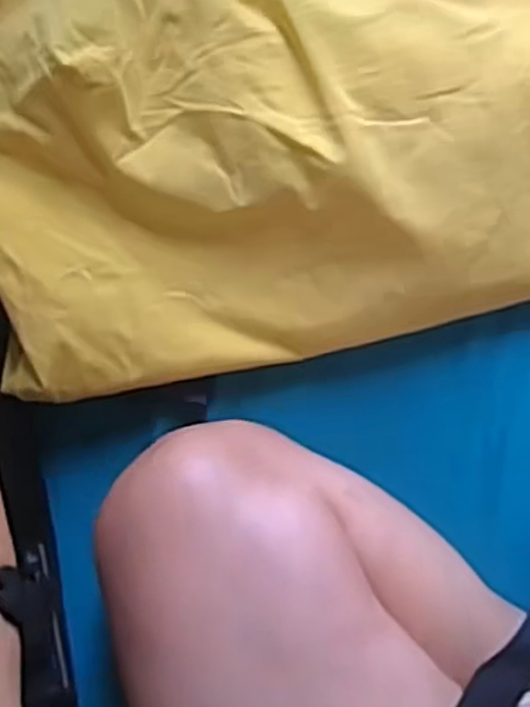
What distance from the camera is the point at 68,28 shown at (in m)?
0.410

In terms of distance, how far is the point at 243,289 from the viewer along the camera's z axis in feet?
1.556

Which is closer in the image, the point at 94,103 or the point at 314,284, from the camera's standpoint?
the point at 94,103

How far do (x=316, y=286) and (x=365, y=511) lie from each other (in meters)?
0.123

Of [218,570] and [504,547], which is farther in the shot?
[504,547]

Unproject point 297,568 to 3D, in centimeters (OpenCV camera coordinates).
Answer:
(1.6, 9.9, 40.3)

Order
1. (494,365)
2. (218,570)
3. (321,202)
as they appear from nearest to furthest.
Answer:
(218,570), (321,202), (494,365)

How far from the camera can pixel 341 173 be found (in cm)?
43.1

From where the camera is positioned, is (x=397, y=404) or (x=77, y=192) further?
(x=397, y=404)

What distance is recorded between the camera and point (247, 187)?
0.445m

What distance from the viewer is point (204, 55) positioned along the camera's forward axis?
42.8cm

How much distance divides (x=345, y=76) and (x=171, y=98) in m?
0.093

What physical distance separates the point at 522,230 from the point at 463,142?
0.206ft

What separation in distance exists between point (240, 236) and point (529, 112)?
0.563 feet

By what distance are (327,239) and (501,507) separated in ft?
0.665

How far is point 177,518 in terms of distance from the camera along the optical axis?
0.408 metres

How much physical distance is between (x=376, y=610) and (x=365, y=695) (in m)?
0.038

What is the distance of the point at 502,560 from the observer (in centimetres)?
52.2

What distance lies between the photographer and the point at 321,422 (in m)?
0.512

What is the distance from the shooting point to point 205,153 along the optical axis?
17.37 inches

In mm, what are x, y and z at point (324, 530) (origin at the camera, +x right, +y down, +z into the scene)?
(30, 85, 416)

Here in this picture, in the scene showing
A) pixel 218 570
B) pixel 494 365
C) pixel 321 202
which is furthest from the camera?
pixel 494 365

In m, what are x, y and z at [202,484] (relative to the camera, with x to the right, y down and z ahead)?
(-0.029, 0.061, 0.408)
